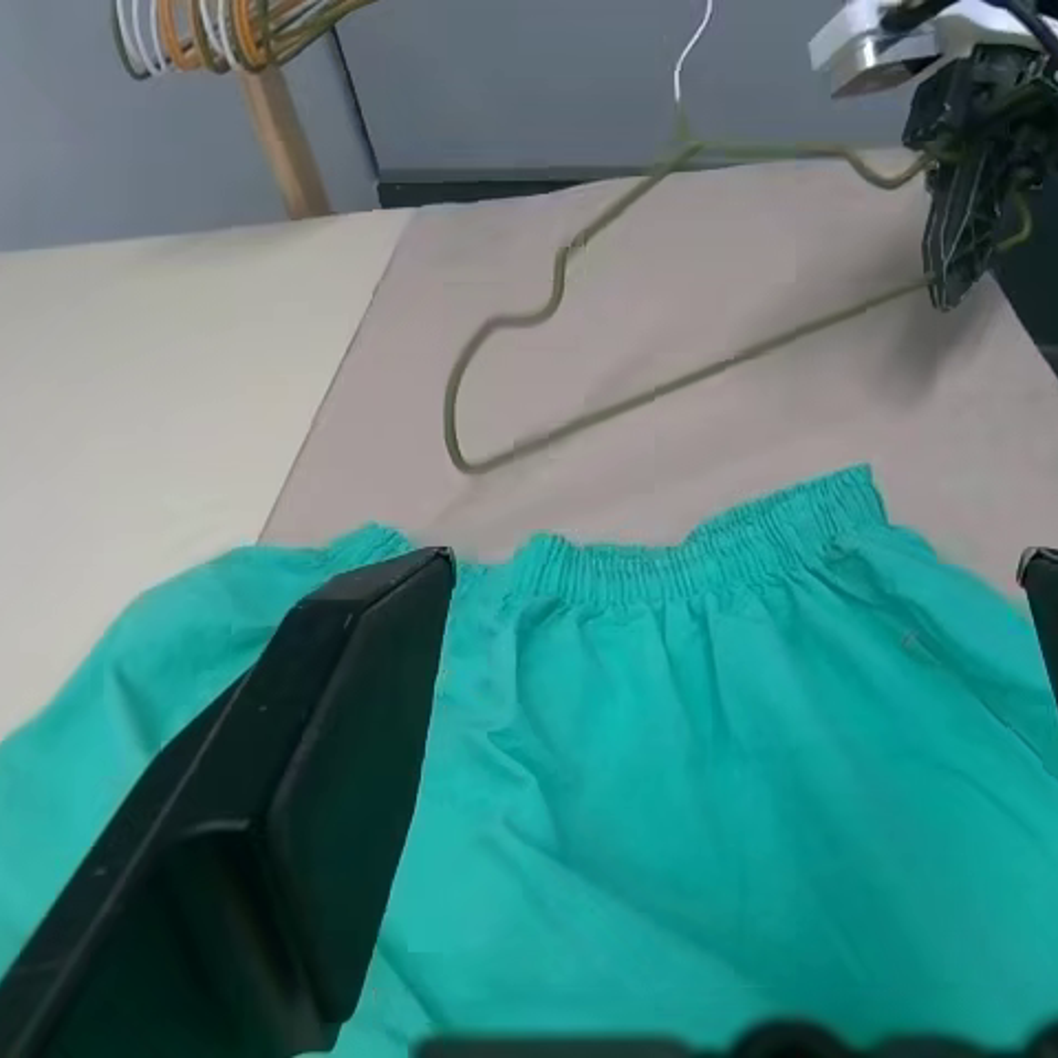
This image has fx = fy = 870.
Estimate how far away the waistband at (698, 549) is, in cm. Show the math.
True span ≈ 14.0 cm
Edges: (512, 590), (883, 509)
Apparent span = √((883 - 512)² + (590 - 509)²) = 380 px
Depth = focal length × true span / apparent span = 870 × 14.0 / 380 = 32.1 cm
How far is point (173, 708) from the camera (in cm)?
29.4
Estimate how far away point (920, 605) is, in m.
0.288
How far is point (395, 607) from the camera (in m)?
0.085
